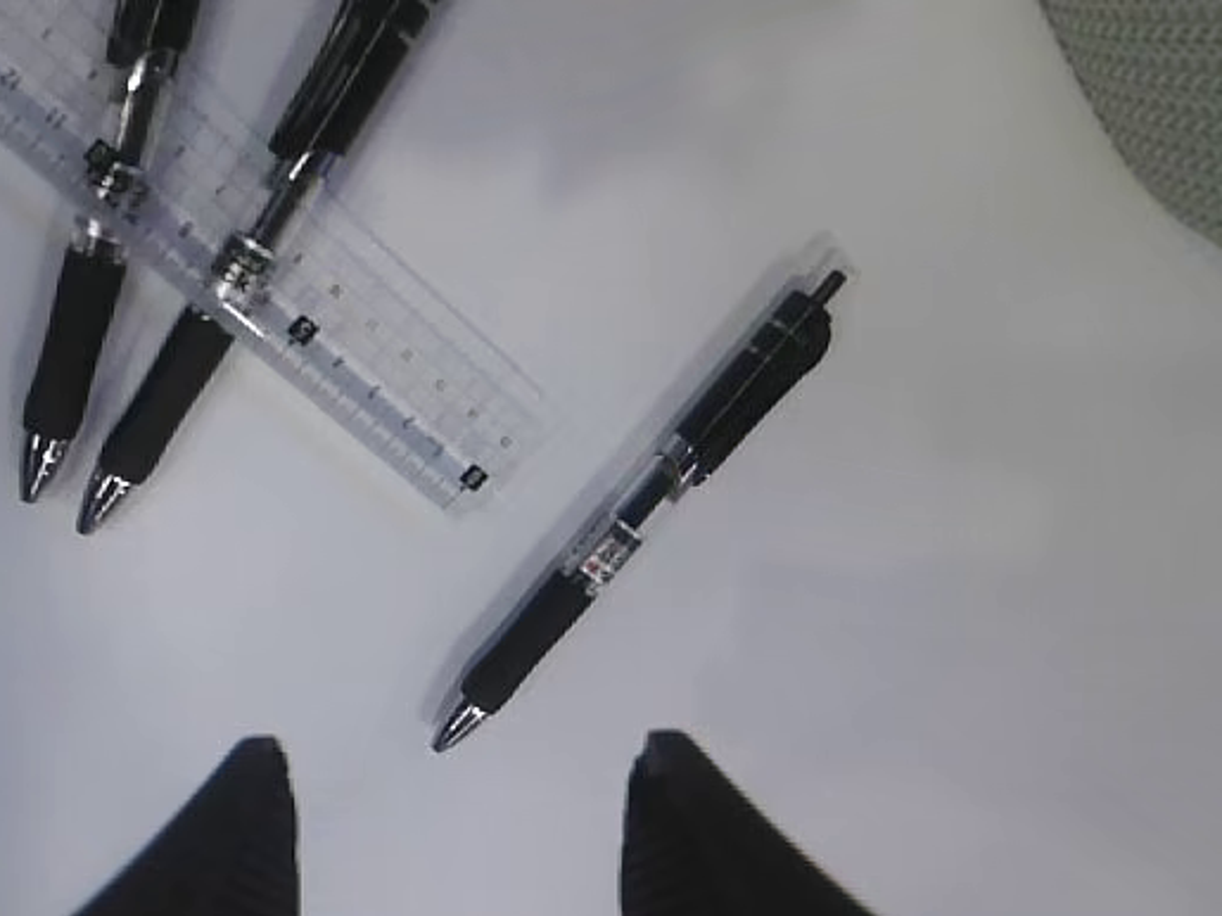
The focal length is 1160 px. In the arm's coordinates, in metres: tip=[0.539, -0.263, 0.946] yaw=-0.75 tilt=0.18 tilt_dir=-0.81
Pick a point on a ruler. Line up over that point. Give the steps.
Ruler: at (397, 399)
Where the gripper would land: (319, 361)
Gap right in the picture ≈ 0.017 m
Gap up in the picture ≈ -0.010 m
Picture right, in the arm's axes = (cos(yaw), sin(yaw)) = (cos(-0.75), sin(-0.75)) = (0.732, -0.682)
Picture up, in the arm's axes = (-sin(yaw), cos(yaw)) = (0.682, 0.732)
Move = gap right × picture right + gap up × picture up = 0.017 × (0.732, -0.682) + (-0.010) × (0.682, 0.732) = (0.006, -0.019) m
Goal = tip + move = (0.539, -0.263) + (0.006, -0.019) = (0.545, -0.282) m
Distance to move = √(0.006² + (-0.019)²) = 0.01992 m
Lined up before the move (within 0.02 m)? 0.01992 < 0.02, so yes
